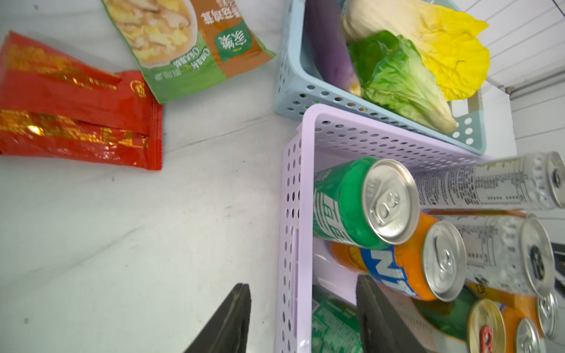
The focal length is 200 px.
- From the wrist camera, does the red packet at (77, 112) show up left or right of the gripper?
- left
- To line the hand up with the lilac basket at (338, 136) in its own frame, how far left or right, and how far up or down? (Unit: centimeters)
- 5.0 centimeters to the right and 3.1 centimeters up
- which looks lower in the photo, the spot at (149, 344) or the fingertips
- the spot at (149, 344)
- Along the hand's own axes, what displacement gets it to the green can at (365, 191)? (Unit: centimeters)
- 5.0 centimeters to the right, 2.0 centimeters up and 5.0 centimeters forward
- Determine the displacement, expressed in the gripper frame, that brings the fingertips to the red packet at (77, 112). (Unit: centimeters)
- 15.0 centimeters to the left, 6.3 centimeters up and 8.2 centimeters forward
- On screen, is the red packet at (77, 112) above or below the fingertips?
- above
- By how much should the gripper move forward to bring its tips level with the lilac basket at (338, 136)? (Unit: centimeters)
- 13.4 centimeters
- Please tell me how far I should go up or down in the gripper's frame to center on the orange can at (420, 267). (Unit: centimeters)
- 3.3 centimeters down
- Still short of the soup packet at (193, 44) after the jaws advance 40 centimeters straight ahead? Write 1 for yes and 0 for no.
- 0
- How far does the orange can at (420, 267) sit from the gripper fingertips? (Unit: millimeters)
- 108 millimeters
